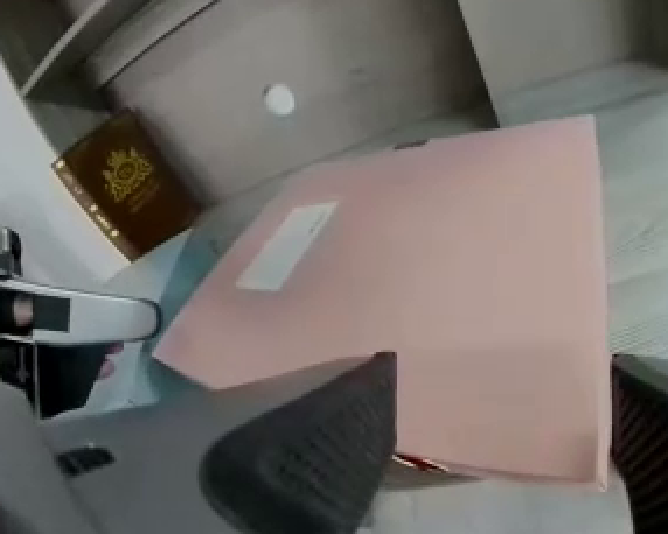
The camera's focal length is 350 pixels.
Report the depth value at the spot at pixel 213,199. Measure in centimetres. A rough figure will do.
About 70 cm.

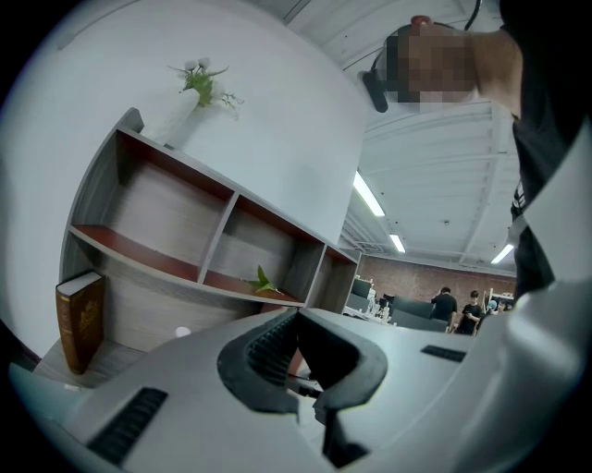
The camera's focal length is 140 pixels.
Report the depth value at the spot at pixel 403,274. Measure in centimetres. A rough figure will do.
About 405 cm.

